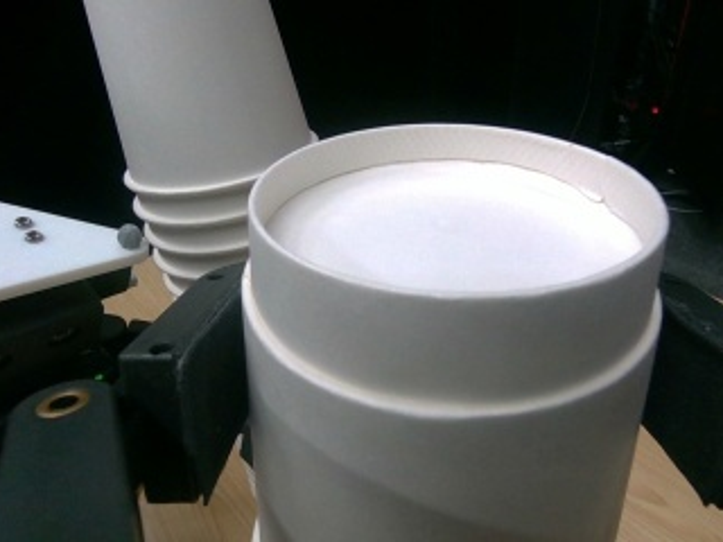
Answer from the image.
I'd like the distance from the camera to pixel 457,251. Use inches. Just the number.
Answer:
2.9
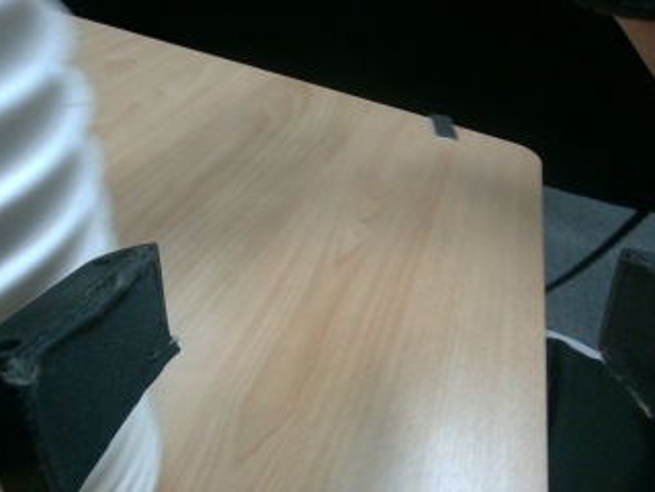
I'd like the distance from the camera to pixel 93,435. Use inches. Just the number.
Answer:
2.7
